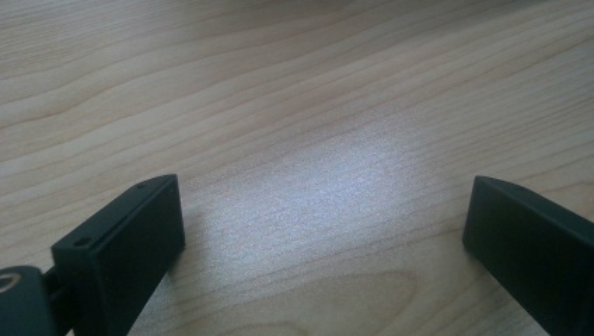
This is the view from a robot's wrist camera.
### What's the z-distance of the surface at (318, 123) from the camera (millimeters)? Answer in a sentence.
The estimated depth of the surface at (318, 123) from the camera is 152mm.

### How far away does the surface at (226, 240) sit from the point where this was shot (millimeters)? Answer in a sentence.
The surface at (226, 240) lies at roughly 124mm from the camera.

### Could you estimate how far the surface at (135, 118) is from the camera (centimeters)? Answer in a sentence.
Seen from the camera, the surface at (135, 118) lies at a depth of 15.3cm.

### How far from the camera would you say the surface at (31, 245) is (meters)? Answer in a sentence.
The distance between the lens and the surface at (31, 245) is 0.123m.

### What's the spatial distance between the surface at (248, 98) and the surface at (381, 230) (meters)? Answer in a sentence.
A straight line from the surface at (248, 98) to the surface at (381, 230) would be 0.093m long.

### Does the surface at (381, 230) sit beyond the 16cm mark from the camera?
Nope.

